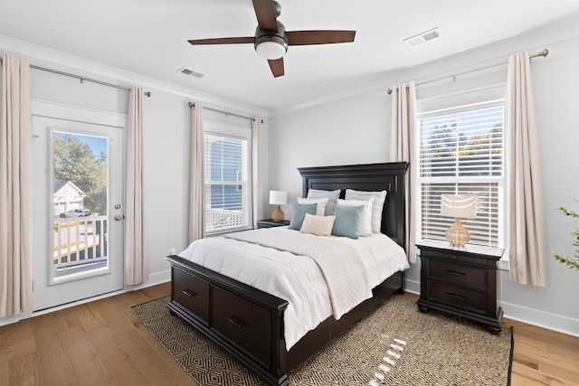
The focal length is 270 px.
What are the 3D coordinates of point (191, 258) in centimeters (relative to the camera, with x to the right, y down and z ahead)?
(-99, 67, 274)

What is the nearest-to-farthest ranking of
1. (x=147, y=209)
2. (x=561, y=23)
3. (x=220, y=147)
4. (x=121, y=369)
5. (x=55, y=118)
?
1. (x=121, y=369)
2. (x=561, y=23)
3. (x=55, y=118)
4. (x=147, y=209)
5. (x=220, y=147)

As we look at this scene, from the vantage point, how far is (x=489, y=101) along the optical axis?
292 cm

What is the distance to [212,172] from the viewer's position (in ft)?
14.8

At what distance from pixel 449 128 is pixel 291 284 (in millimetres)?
2680

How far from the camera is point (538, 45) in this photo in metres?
2.62

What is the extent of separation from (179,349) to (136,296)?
4.97 feet

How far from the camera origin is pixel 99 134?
3.28 metres

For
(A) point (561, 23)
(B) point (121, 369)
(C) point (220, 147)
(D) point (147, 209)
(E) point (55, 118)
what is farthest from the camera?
(C) point (220, 147)

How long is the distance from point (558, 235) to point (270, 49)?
309cm

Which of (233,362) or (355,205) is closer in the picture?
(233,362)

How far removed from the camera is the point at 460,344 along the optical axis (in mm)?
2287

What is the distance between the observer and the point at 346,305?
7.42 feet

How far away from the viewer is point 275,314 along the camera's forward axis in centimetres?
177

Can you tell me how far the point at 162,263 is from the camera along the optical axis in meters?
3.86

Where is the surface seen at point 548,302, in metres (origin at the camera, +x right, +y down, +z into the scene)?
(2.50, 1.05, 2.60)

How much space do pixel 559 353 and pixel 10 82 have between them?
5.48 meters

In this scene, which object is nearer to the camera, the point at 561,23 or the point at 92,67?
the point at 561,23

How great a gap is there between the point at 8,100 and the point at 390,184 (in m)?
4.21

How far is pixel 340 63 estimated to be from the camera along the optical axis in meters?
3.23

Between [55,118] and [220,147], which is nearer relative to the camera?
[55,118]

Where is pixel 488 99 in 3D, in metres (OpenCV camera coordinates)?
(2.15, -1.01, 2.92)

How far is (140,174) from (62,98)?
1.13 m
